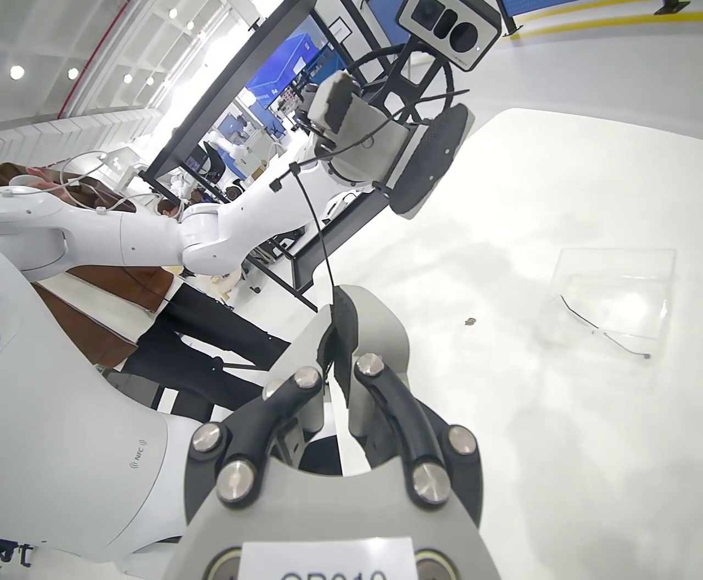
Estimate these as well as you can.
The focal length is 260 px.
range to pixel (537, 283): 31.4 centimetres
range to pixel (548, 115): 46.6 centimetres
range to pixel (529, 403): 25.0 centimetres
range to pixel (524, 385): 26.3 centimetres
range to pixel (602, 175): 33.0 centimetres
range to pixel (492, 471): 23.8 centimetres
